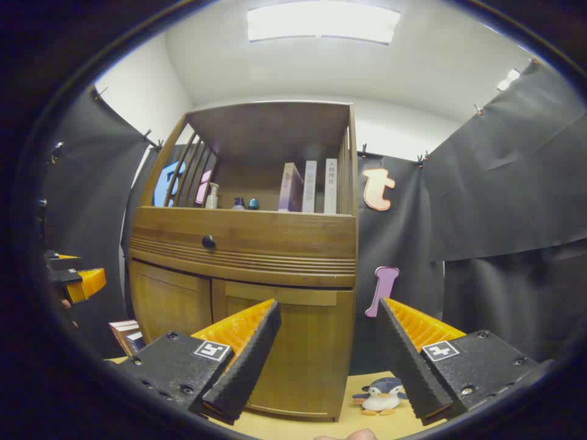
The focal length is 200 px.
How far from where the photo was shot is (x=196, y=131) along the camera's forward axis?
624 millimetres

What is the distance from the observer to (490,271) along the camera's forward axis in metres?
0.404

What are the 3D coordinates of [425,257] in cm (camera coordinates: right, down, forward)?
(68.1, 22.4, 83.8)

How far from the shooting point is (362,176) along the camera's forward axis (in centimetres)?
100.8

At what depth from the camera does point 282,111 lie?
0.574 meters

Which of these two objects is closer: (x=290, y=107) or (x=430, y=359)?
(x=430, y=359)

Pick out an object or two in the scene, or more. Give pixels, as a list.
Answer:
- penguin plush (381, 394)

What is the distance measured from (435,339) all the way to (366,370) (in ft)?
3.452

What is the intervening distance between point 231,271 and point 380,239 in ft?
2.512

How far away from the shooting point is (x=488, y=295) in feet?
1.223

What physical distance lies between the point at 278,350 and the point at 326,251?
253 millimetres

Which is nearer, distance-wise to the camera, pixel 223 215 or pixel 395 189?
pixel 223 215

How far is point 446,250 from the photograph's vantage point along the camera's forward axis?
0.690m

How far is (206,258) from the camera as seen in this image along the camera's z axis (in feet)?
1.216

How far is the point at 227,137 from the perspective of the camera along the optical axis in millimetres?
688

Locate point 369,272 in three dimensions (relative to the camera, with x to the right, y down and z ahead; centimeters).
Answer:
(35.0, 28.3, 84.8)

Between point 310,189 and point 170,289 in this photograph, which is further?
point 310,189

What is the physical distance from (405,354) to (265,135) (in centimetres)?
78.9
